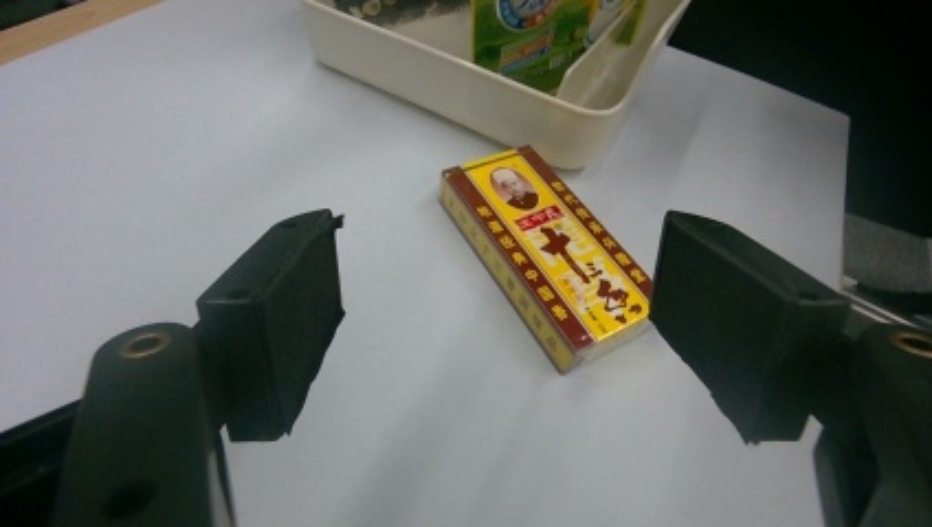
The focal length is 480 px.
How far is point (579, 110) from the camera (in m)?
0.255
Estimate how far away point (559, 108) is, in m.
0.258
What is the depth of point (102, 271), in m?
0.217
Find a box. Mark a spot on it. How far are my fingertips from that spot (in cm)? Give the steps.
Where the fingertips would meet: pixel (486, 243), depth ≈ 10.8 cm
Box: pixel (574, 282), depth ≈ 22.1 cm
Ahead = object depth - fingertip depth = 22.1 - 10.8 = 11.3 cm
Right of the fingertips ≈ 4.6 cm
Down from the fingertips ≈ 1.3 cm
Distance = √(ahead² + right² + down²) = √(11.3² + 4.6² + 1.3²) = 12.3 cm
